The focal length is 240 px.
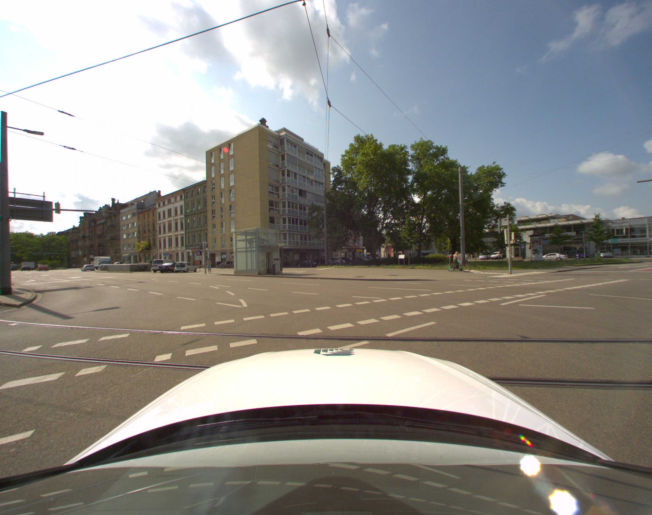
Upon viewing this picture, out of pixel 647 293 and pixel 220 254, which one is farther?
pixel 220 254

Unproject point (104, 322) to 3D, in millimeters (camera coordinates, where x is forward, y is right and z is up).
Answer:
(6384, -5912, -1726)

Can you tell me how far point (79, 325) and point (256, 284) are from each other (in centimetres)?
825

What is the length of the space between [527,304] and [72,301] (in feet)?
55.5

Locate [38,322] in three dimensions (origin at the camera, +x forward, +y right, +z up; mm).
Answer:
(6777, -8121, -1820)

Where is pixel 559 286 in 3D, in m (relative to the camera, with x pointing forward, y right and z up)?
(10.34, 9.69, -1.26)

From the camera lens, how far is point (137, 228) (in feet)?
224

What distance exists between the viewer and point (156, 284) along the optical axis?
1691cm

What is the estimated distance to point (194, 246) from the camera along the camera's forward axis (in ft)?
168

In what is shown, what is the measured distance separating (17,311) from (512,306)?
16.3 m

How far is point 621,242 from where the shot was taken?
48.4 metres

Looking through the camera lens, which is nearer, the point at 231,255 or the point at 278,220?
the point at 278,220

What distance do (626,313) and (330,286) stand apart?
9.58m

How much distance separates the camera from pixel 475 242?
1745 inches

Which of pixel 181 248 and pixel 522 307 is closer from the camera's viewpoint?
pixel 522 307

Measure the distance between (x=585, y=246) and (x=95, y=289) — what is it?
76.2 metres

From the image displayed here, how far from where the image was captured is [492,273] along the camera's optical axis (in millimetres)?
18377

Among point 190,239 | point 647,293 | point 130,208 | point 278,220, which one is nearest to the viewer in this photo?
point 647,293

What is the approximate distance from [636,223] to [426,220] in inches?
1697

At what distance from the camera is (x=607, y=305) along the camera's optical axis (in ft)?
21.0

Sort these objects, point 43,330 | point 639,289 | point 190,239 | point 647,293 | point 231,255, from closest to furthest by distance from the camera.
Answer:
point 43,330
point 647,293
point 639,289
point 231,255
point 190,239

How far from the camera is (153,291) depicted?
13.1 metres

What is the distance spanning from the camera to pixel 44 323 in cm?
666
